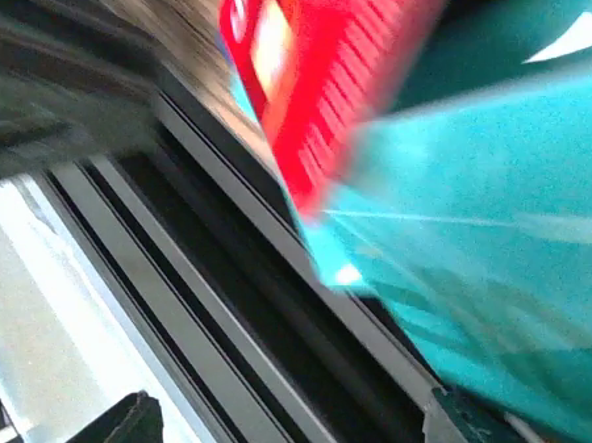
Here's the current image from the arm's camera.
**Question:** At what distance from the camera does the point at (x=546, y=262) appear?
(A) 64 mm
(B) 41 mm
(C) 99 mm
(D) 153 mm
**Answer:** A

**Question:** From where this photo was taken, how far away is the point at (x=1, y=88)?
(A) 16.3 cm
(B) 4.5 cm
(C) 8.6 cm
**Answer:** C

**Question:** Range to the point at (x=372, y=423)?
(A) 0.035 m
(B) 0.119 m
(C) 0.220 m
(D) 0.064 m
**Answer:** B

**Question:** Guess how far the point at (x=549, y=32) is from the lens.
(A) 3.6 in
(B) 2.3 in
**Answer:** B

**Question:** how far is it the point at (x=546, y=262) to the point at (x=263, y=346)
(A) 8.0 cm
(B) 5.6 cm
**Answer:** A

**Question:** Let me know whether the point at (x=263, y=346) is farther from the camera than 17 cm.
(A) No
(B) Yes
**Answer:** A

